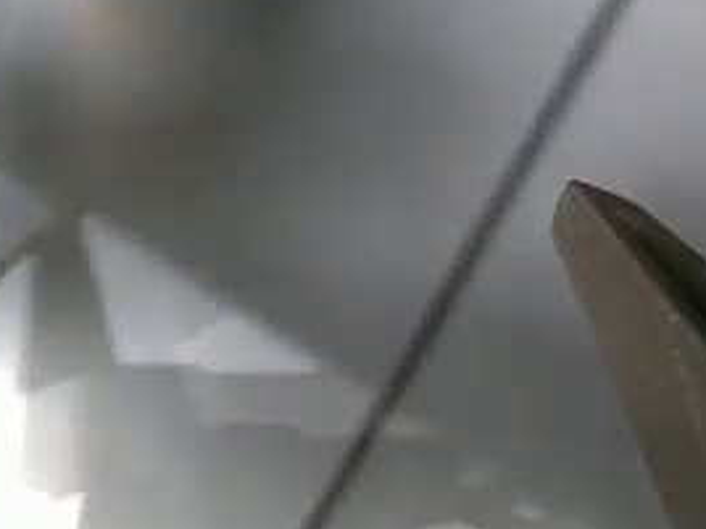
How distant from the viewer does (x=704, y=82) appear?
251 millimetres

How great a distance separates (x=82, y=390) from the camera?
0.631 ft

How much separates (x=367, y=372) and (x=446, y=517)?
36 millimetres

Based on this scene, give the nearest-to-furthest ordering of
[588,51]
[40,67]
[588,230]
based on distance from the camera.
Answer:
1. [588,230]
2. [40,67]
3. [588,51]

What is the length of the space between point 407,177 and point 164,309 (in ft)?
0.232

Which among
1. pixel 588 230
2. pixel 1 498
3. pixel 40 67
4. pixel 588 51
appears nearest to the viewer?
pixel 588 230

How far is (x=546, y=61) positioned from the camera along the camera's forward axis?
24.4cm

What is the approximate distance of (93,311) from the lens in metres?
0.198

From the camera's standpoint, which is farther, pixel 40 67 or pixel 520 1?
pixel 520 1

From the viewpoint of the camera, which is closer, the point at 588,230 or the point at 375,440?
the point at 588,230

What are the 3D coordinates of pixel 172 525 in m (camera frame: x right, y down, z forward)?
(-0.040, 0.058, 0.189)

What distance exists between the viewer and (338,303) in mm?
212

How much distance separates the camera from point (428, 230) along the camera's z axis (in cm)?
22.3

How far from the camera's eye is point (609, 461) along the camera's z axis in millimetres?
216

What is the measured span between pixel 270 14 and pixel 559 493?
13.9 centimetres

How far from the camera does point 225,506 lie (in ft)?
0.634

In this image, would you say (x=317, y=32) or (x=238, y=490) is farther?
(x=317, y=32)

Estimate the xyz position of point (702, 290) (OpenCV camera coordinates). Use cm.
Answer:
(3.7, 0.3, 10.4)

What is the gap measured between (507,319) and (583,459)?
3.6cm

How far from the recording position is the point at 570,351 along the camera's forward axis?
22.2 cm

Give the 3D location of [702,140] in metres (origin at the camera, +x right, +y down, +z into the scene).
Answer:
(0.089, -0.033, 0.246)

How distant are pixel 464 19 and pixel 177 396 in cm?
12.9

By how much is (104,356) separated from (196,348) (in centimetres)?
2.2
